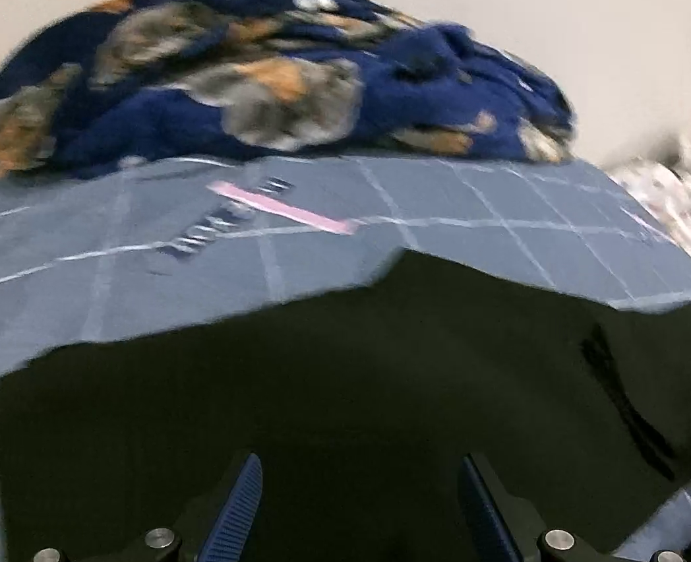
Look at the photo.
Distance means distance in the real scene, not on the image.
### what is distance between the point at 664,229 and the point at 426,274
24.5 inches

### Is it the case that the point at 202,110 is closer to the camera than the point at 461,58? Yes or no?
Yes

### What's nearer the camera in this picture, the point at 664,229 or the point at 314,294?
The point at 314,294

### So how far away from us is the point at 426,274 in this picture?
11.3 inches

### Tell me the distance from the camera to the point at 457,305.
10.7 inches

### How far is the point at 380,267 from me, looking through this camera?
12.3 inches

### So how far is the point at 380,267 from the point at 461,58?
13.3 inches

